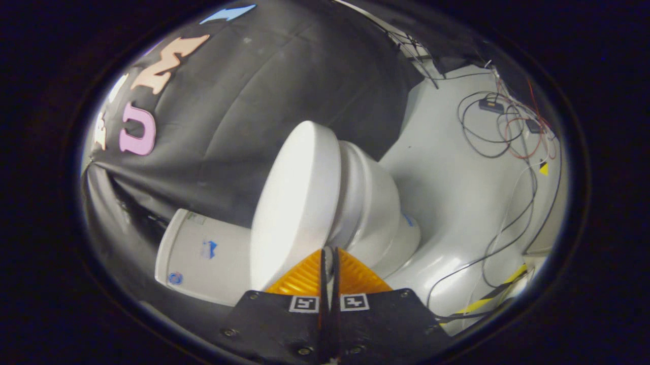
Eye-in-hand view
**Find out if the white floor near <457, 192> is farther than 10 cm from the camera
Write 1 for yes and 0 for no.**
1

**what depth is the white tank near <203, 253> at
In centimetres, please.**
Roughly 34.4 cm.

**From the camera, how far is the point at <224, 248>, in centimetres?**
Roughly 40.7 cm.

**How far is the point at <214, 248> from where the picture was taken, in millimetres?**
Roughly 385 mm.

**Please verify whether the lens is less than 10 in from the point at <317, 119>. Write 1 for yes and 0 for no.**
0

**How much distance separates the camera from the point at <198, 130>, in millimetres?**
Roughly 490 mm.

